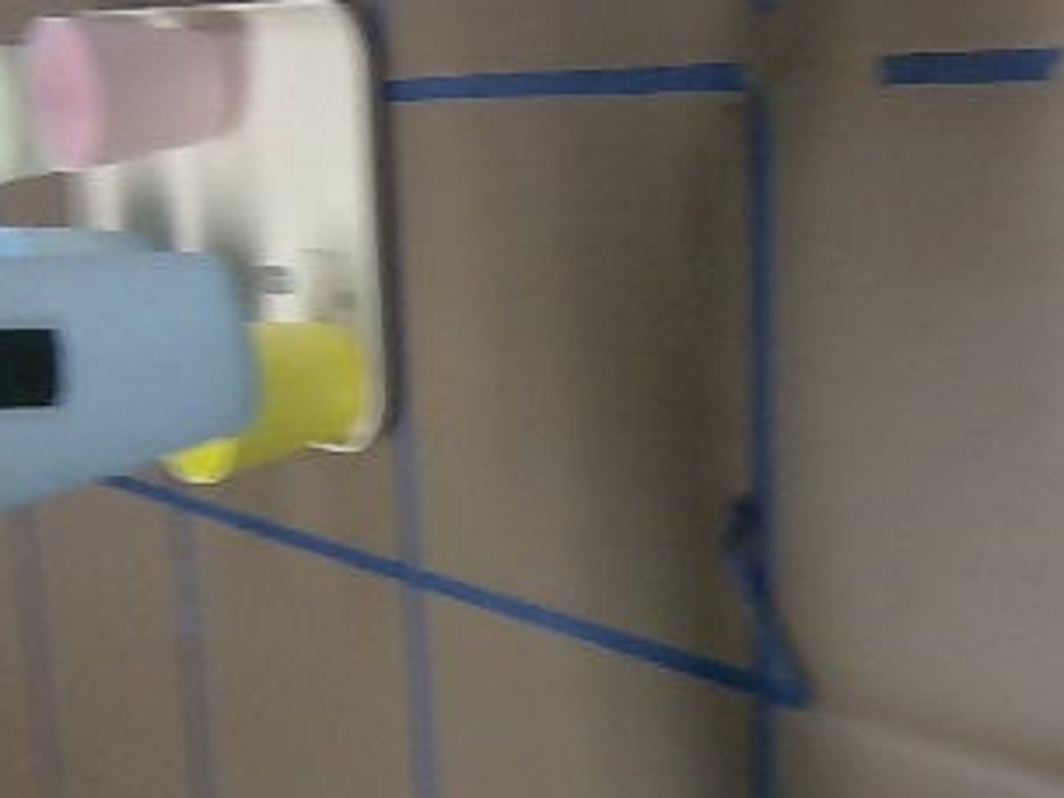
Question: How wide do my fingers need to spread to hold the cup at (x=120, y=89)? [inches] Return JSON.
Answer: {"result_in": 2.7}

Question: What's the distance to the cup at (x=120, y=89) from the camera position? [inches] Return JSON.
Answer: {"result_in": 31.1}

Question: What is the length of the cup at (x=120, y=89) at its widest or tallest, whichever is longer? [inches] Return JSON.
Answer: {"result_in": 4.2}

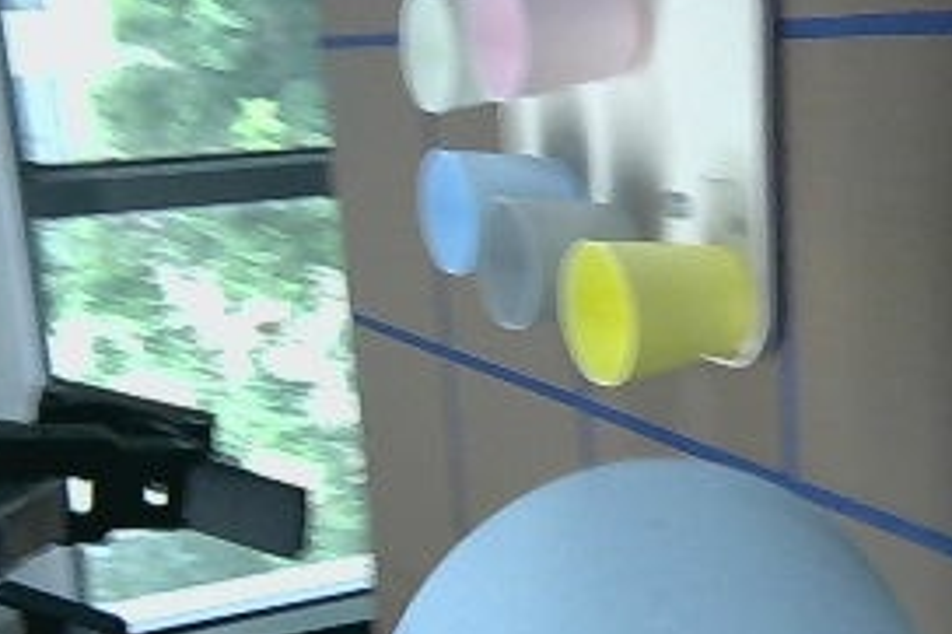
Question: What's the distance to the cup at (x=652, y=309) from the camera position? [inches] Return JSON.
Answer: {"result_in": 32.7}

